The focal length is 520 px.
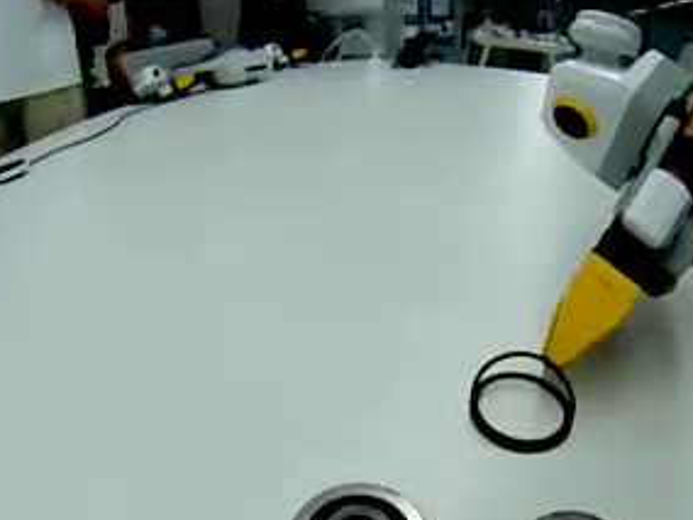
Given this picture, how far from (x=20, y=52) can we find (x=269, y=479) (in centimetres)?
148.3

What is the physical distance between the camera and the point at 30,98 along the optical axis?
1.204m

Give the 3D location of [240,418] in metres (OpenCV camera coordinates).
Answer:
(-0.044, 0.065, 0.204)

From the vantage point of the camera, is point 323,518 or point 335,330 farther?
point 335,330

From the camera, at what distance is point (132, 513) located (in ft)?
0.525

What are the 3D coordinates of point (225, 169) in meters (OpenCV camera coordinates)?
(-0.124, -0.099, 0.531)

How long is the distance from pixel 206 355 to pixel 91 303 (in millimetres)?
111

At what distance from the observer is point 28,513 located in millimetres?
158

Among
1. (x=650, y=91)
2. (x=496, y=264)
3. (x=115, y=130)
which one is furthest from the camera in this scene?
(x=115, y=130)

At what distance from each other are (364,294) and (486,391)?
0.098 meters

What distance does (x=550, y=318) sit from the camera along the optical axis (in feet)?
0.859

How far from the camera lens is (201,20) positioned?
2678 millimetres

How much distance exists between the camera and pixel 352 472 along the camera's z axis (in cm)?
17.6

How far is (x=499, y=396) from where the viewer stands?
209 mm

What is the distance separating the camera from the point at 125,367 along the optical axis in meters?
0.239

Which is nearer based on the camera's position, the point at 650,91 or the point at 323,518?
the point at 323,518

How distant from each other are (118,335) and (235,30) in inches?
108.04

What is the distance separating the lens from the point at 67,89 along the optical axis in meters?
1.249

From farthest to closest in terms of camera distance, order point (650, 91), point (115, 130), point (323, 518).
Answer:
point (115, 130)
point (650, 91)
point (323, 518)

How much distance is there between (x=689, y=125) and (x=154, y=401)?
28.9 cm

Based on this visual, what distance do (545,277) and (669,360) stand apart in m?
0.095

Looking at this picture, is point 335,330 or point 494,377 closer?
point 494,377

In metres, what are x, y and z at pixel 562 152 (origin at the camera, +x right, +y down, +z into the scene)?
(0.252, -0.139, 0.571)
